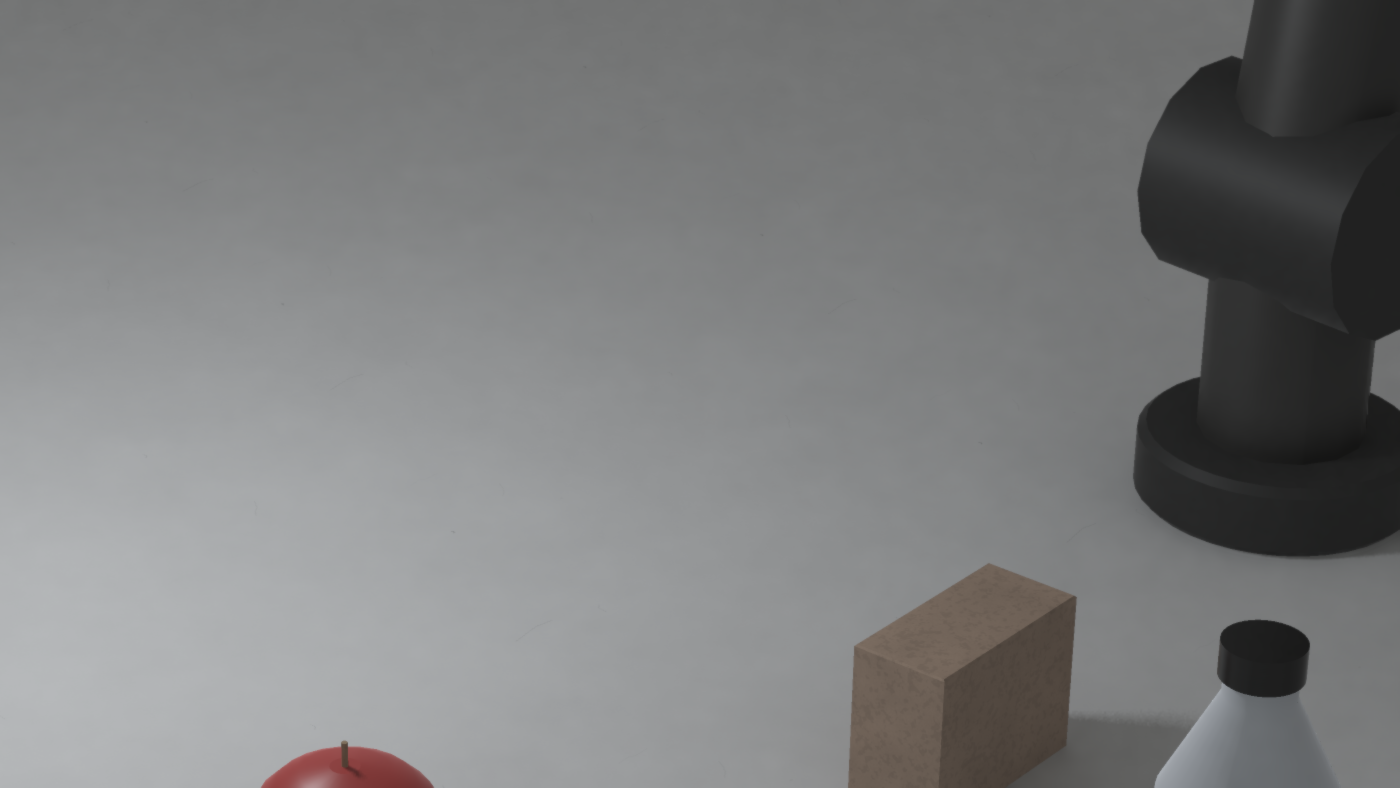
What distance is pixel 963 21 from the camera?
94.84 inches

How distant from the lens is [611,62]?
233.2 centimetres

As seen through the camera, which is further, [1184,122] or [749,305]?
[749,305]

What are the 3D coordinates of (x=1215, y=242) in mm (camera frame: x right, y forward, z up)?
(232, 1751, 68)

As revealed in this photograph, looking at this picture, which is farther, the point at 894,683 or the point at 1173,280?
the point at 1173,280

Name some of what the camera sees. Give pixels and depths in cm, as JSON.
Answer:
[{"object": "box", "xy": [964, 686], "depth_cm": 153.8}]

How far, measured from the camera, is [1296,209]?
171.2 centimetres

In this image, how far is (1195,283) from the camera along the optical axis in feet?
6.74

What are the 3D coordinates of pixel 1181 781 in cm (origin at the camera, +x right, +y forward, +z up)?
(16.3, 131.4, -13.1)

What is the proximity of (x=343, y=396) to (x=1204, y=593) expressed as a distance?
1.452 feet

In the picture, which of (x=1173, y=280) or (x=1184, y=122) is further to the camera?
(x=1173, y=280)

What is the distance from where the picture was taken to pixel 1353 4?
170.2 cm

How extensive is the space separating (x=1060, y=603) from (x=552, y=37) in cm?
87.4

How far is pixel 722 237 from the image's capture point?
2.10m

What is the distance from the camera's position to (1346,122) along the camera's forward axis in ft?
5.64

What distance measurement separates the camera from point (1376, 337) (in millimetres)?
1748

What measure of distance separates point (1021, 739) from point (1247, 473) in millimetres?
246

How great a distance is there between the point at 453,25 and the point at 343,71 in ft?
0.34
